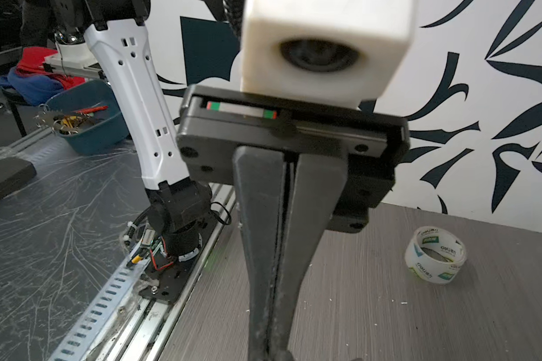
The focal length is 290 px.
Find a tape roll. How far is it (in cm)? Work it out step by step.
Position in the image: (437, 266)
Endpoints: (423, 279), (447, 231)
Size in pixels = sqrt((447 - 423)^2 + (279 - 231)^2) = 54 px
Actual size: about 10.0 cm
Distance from the camera = focal length * actual size / size in pixels = 290 * 10.0 / 54 = 53.7 cm
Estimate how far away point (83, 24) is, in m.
0.336
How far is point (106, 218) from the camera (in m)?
0.563
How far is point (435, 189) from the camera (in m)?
0.704
